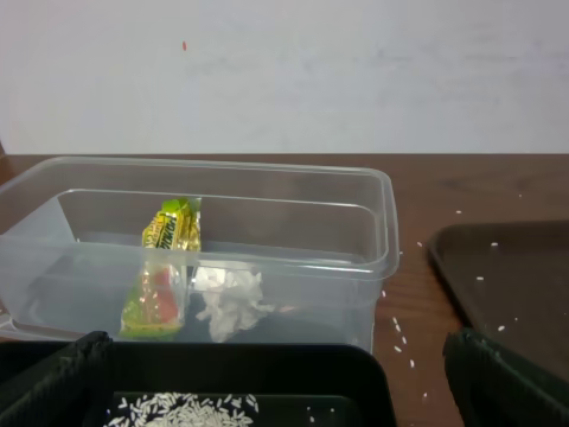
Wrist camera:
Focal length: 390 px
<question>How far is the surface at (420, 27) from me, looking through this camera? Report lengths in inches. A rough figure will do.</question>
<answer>20 inches.</answer>
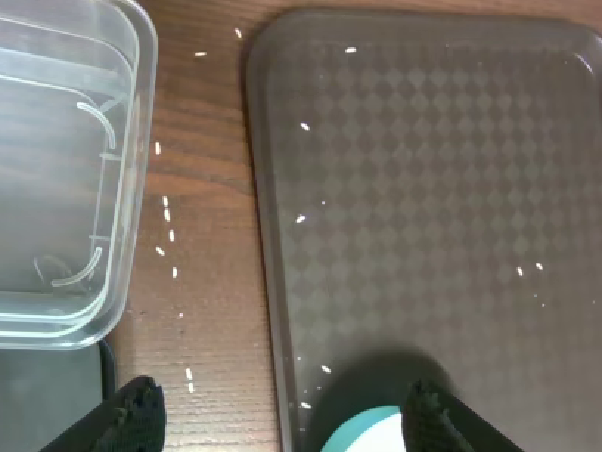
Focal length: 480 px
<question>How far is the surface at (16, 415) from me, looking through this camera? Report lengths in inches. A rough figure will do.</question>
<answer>9 inches.</answer>
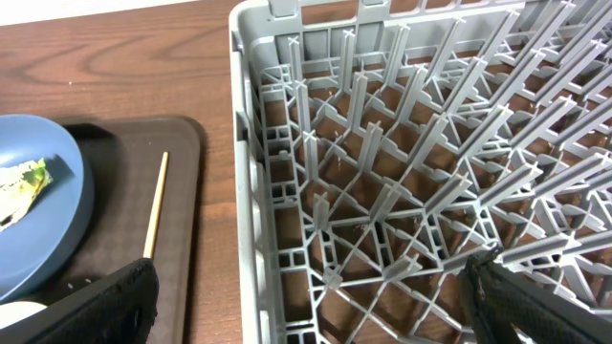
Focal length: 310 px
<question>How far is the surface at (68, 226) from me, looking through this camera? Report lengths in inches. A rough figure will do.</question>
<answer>10 inches.</answer>
